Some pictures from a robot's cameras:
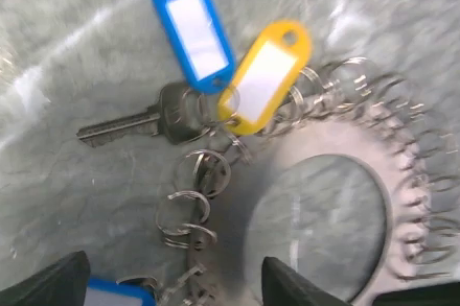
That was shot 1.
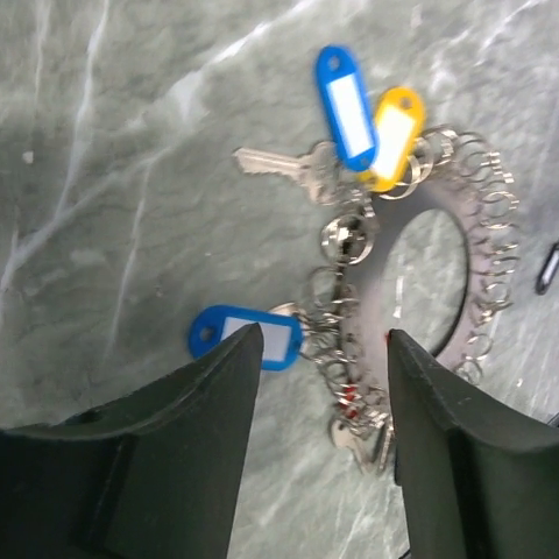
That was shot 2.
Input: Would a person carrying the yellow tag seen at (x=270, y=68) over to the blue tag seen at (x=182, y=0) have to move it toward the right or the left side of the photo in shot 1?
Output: left
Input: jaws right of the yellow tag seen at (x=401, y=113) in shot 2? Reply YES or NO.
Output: NO
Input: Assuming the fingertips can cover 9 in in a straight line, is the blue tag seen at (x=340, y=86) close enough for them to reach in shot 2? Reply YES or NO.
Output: YES
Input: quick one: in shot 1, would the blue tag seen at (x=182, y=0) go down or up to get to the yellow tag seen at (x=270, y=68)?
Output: down
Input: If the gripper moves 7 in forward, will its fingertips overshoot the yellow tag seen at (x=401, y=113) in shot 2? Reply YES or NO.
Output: YES
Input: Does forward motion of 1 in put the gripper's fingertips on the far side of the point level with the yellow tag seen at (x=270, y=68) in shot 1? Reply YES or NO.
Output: NO
